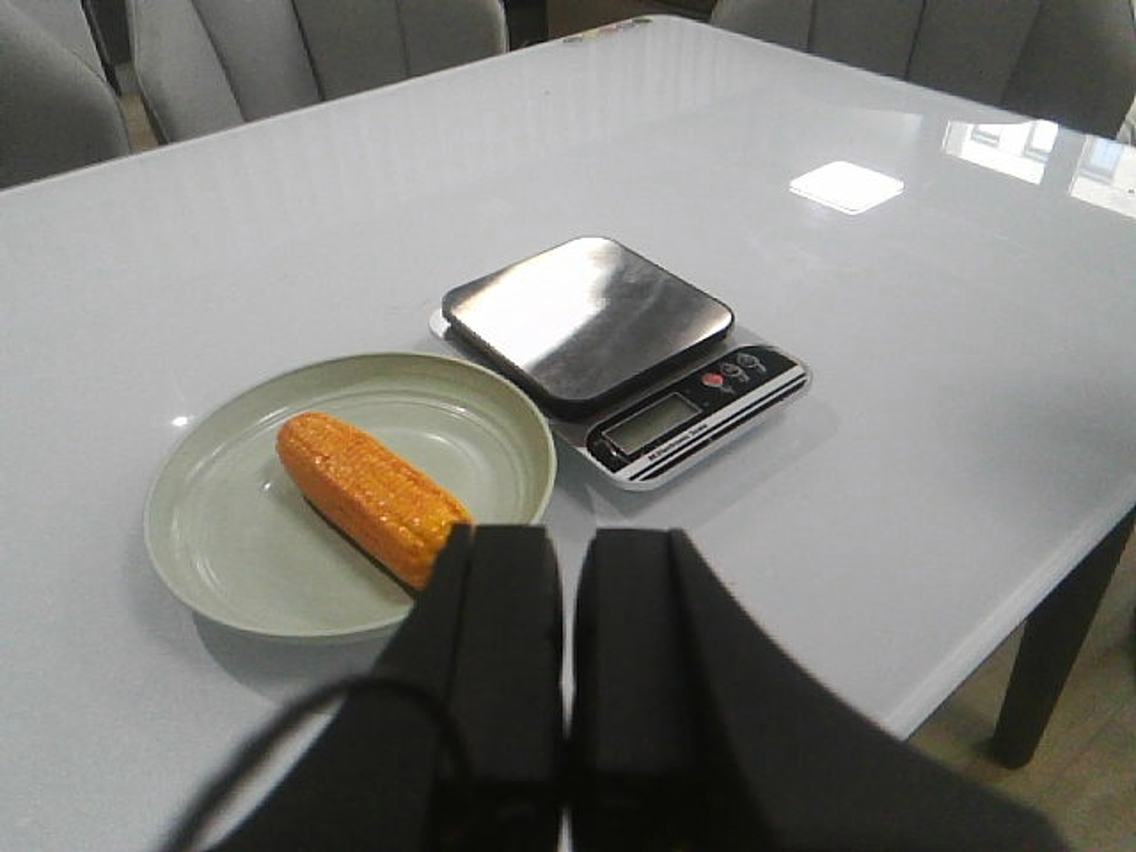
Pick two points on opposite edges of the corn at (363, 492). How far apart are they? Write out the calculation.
Actual span ≈ 4.1 cm
Endpoints: (338, 525), (393, 455)
Span in pixels = √((393 − 338)² + (525 − 455)²) = 89 px
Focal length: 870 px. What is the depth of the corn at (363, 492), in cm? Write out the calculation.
Distance from the camera = focal length × actual span ÷ span in pixels = 870 × 4.1 ÷ 89 = 40.1 cm
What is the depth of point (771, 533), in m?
0.43
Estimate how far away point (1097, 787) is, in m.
1.12
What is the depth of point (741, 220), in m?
0.70
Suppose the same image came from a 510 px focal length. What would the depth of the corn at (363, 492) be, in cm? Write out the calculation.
Distance from the camera = focal length × actual span ÷ span in pixels = 510 × 4.1 ÷ 89 = 23.5 cm
